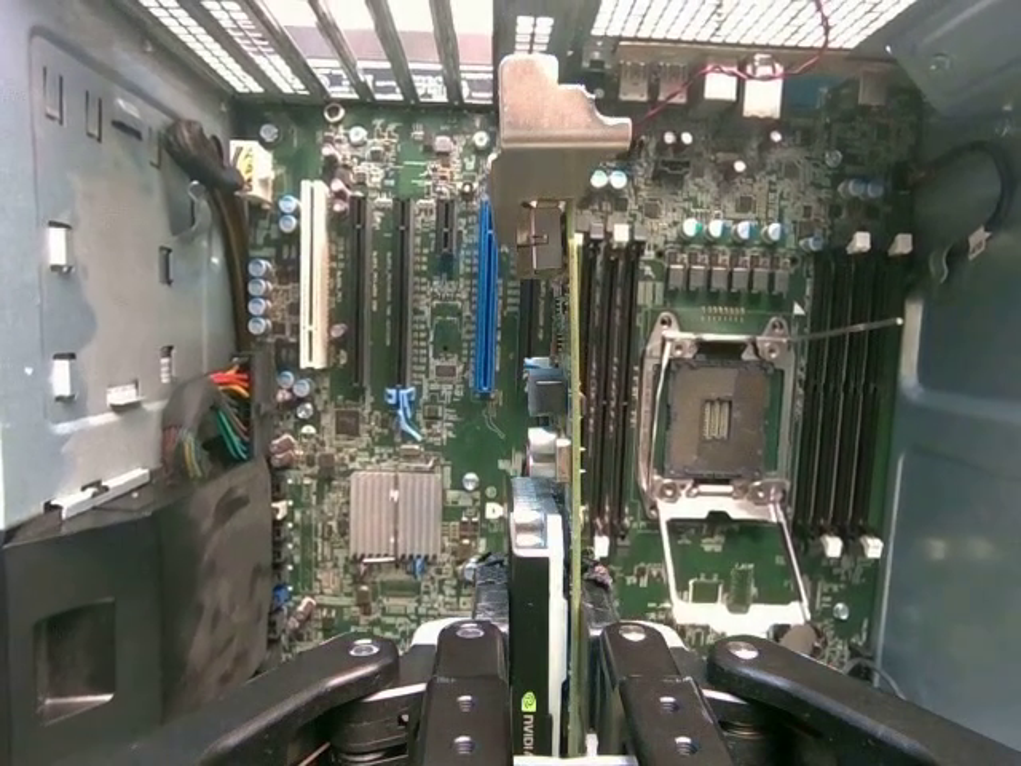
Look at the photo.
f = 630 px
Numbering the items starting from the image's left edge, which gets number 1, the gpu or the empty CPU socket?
the gpu
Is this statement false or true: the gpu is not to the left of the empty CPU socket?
false
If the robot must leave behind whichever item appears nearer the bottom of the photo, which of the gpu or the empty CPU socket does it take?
the empty CPU socket
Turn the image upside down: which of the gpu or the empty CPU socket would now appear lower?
the empty CPU socket
